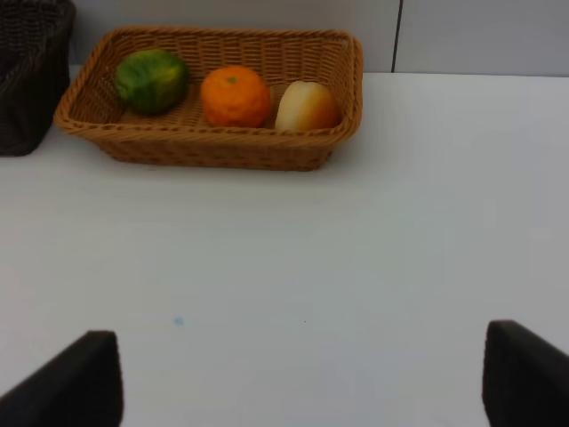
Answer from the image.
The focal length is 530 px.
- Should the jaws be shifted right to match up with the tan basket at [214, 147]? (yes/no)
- No.
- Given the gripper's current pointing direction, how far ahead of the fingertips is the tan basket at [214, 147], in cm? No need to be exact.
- 40 centimetres.
